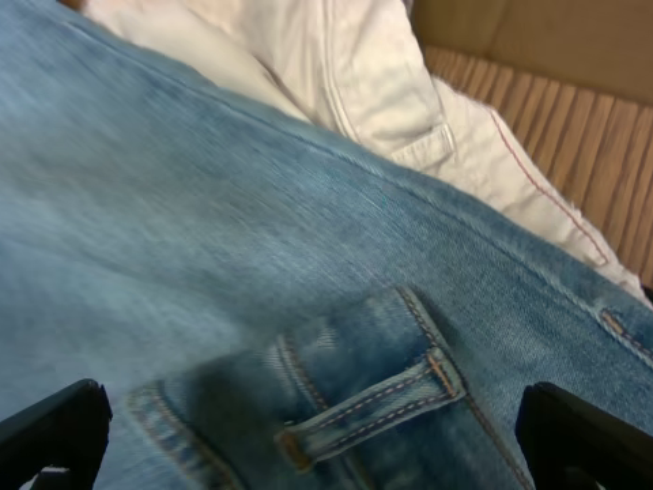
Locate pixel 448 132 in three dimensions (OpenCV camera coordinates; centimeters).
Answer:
(5.1, -4.7, 18.7)

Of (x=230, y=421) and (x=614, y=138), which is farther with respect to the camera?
(x=614, y=138)

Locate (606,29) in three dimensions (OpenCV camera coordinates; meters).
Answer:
(0.129, -0.099, 0.205)

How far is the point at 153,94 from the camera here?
6.99 inches

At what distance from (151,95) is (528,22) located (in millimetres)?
176

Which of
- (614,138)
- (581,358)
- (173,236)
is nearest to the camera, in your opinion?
(581,358)

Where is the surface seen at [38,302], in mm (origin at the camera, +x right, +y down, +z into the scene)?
(-110, 22, 165)

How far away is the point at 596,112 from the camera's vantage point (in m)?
0.198

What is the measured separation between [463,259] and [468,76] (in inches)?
4.35

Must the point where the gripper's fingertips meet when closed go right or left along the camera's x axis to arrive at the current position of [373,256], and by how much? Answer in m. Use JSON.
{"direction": "right", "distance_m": 0.019}

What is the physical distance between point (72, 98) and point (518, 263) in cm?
18.5

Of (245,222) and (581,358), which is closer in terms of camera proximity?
(581,358)

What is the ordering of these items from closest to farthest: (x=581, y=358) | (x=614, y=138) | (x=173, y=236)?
(x=581, y=358), (x=173, y=236), (x=614, y=138)

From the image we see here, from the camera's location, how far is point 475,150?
186 millimetres

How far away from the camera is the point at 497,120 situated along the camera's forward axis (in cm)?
18.9

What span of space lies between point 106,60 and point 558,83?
0.662 feet

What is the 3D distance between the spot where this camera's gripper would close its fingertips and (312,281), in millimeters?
56

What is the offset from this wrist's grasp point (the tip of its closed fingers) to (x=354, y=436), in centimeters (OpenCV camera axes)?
(1.1, 1.9, 2.8)

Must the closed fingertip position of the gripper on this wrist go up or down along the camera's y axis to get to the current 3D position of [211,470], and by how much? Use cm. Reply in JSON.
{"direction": "down", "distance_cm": 3.1}

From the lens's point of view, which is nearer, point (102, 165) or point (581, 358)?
point (581, 358)

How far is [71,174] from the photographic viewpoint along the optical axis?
0.557 feet

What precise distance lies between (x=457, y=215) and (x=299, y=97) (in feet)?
0.315

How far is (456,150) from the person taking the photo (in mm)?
187

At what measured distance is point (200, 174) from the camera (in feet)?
0.538

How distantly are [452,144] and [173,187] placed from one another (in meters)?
0.114

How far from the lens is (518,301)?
0.443ft

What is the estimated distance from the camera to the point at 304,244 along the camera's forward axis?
149 millimetres
